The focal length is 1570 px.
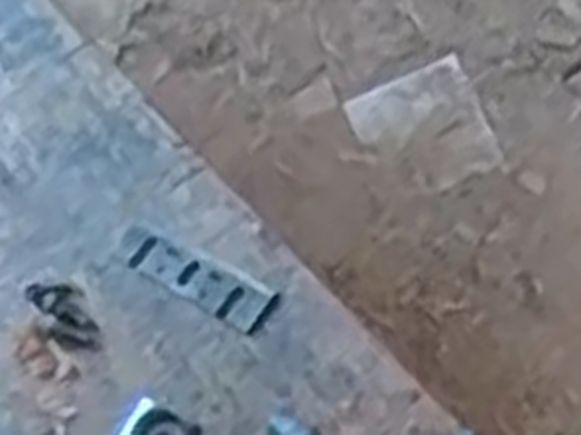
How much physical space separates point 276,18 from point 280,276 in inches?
33.70

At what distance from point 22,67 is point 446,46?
760mm

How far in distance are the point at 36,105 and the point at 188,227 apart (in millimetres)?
114

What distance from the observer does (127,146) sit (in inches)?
30.56

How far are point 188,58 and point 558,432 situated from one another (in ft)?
1.729

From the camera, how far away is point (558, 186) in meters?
1.422

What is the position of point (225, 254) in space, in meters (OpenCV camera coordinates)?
(-0.030, 0.017, 0.737)

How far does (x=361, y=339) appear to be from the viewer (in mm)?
708

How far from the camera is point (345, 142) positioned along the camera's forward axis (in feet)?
4.951

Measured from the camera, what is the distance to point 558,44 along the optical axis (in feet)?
4.826

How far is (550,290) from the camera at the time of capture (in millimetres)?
1386

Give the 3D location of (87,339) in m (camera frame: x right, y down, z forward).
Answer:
(-0.093, 0.056, 0.728)

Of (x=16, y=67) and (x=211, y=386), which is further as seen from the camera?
(x=16, y=67)

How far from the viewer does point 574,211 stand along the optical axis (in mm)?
1408

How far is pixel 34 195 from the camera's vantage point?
0.773 meters

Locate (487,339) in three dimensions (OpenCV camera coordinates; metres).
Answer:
(0.171, 0.106, 1.361)

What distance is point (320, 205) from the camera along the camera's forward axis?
1.485m

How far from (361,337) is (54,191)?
0.568ft

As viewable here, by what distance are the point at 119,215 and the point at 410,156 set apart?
75.4 centimetres

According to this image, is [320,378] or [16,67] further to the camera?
[16,67]
